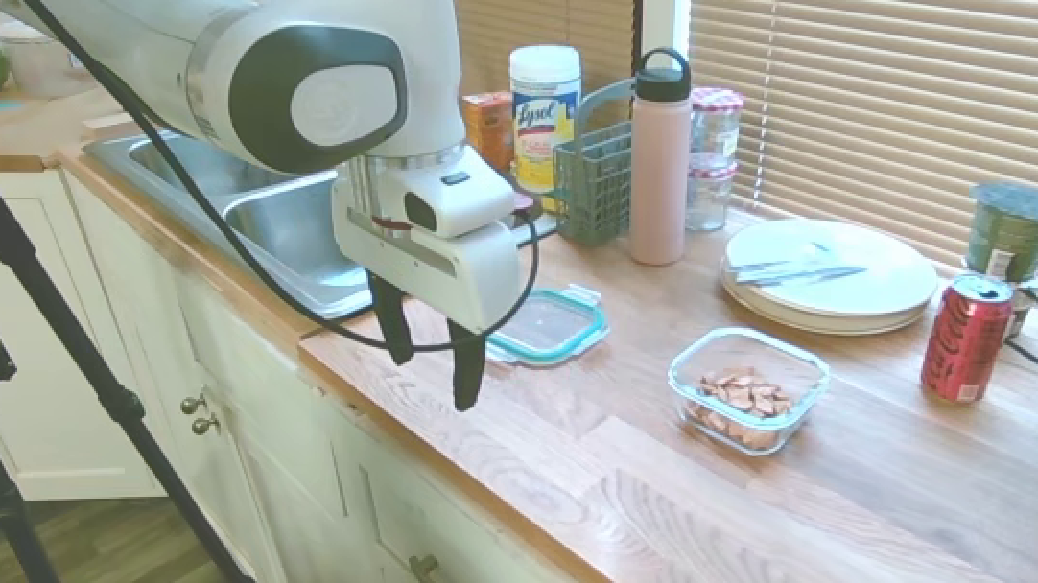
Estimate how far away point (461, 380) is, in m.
0.600
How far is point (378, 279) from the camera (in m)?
0.630
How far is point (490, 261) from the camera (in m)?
0.517
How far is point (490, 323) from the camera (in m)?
0.532
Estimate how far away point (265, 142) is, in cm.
41.7
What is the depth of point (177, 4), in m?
0.455
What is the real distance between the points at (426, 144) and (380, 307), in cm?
19.3
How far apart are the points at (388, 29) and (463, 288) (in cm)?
17.9
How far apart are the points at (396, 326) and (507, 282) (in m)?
0.167
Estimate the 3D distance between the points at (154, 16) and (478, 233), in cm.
23.3
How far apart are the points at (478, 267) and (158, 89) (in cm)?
22.0
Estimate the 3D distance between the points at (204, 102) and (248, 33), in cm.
5.0
